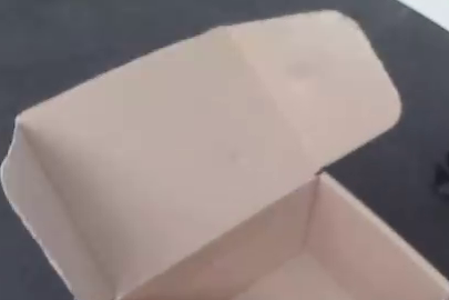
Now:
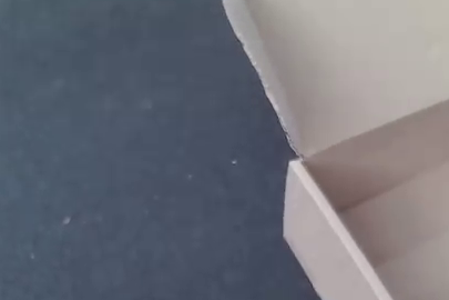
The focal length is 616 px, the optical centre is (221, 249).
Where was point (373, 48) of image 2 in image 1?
[176, 176]
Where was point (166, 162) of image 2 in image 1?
out of view
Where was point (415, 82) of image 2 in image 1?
[224, 201]
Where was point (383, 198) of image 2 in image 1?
out of view
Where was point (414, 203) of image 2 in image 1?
out of view
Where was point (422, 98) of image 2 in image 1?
[234, 214]
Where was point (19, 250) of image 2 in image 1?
out of view
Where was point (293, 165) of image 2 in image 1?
out of view
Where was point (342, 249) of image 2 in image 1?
out of view
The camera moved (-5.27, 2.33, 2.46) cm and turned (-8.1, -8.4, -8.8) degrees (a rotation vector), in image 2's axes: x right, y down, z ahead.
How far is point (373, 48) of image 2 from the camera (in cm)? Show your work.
In image 1: (176, 176)
Lens distortion: too large to triangulate
Depth ≈ 33.6 cm
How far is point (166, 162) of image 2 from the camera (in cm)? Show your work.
In image 1: out of view, so can't triangulate
Depth ≈ 45.1 cm
